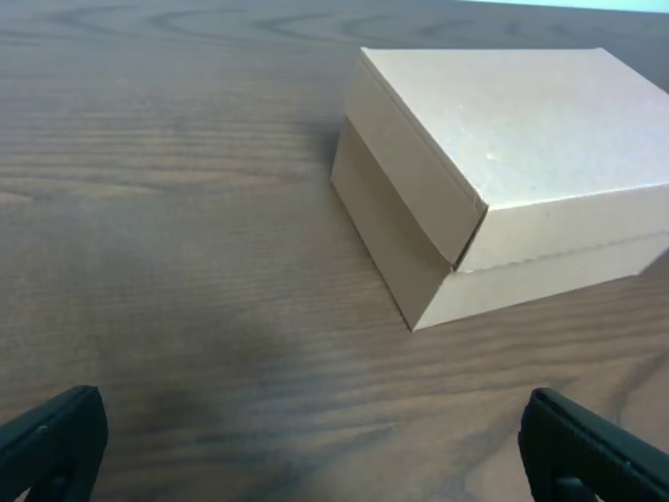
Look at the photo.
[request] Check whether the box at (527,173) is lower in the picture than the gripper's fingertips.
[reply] No.
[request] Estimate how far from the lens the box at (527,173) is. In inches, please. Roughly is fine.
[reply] That's 8 inches.
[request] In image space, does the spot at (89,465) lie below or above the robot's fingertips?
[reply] The spot at (89,465) appears below the robot's fingertips in the shot.
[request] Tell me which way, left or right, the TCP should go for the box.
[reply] right
